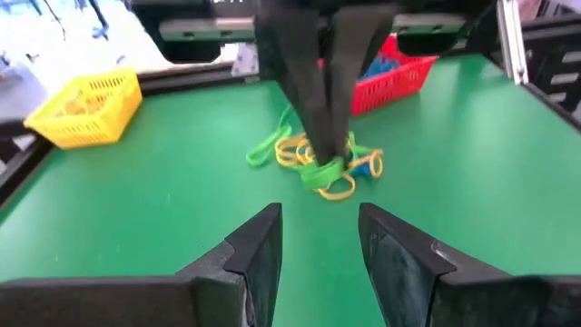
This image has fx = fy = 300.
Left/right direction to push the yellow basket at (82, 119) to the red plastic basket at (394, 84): right.
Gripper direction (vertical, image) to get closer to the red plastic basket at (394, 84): up.
